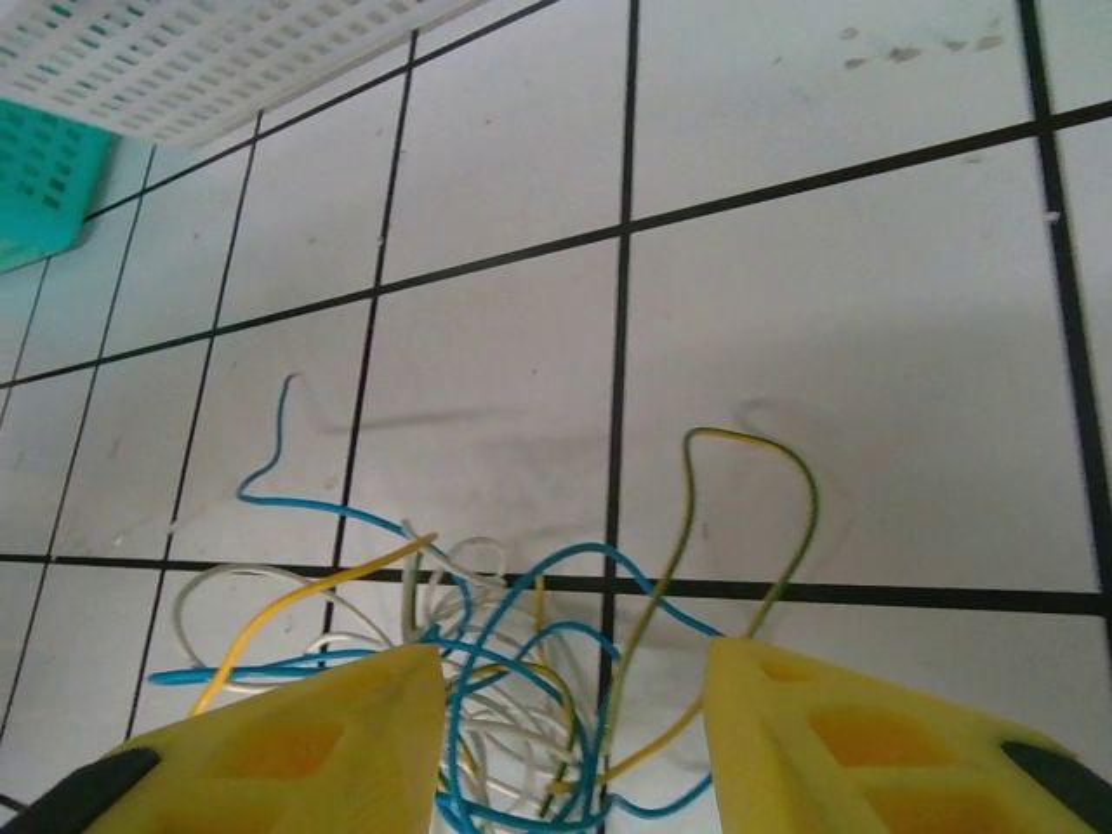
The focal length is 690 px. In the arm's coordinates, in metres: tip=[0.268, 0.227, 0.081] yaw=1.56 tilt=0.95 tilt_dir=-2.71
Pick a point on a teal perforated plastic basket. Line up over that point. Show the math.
Teal perforated plastic basket: at (52, 157)
Spot straight below the gripper: (740, 677)
Gap right in the image ~ -0.334 m
Gap up in the image ~ 0.273 m
Image right, in the arm's axes = (cos(yaw), sin(yaw)) = (cos(1.56), sin(1.56)) = (0.011, 1.000)
Image up, in the arm's axes = (-sin(yaw), cos(yaw)) = (-1.000, 0.011)
Move = gap right * image right + gap up * image up = -0.334 * (0.011, 1.000) + 0.273 * (-1.000, 0.011) = (-0.277, -0.331) m
Goal = tip + move = (0.268, 0.227) + (-0.277, -0.331) = (-0.009, -0.104) m
Distance to move = sqrt((-0.277)**2 + (-0.331)**2) = 0.432 m
Lined up before moving (within 0.02 m)? 0.432 >= 0.02, so no
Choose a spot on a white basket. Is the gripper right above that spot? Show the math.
White basket: at (164, 70)
Spot straight below the gripper: (740, 677)
Gap right in the image ~ -0.190 m
Gap up in the image ~ 0.235 m
Image right, in the arm's axes = (cos(yaw), sin(yaw)) = (cos(1.56), sin(1.56)) = (0.011, 1.000)
Image up, in the arm's axes = (-sin(yaw), cos(yaw)) = (-1.000, 0.011)
Move = gap right * image right + gap up * image up = -0.190 * (0.011, 1.000) + 0.235 * (-1.000, 0.011) = (-0.237, -0.187) m
Goal = tip + move = (0.268, 0.227) + (-0.237, -0.187) = (0.031, 0.040) m
Distance to move = sqrt((-0.237)**2 + (-0.187)**2) = 0.302 m
Lined up (within 0.02 m)? 0.302 >= 0.02, so no
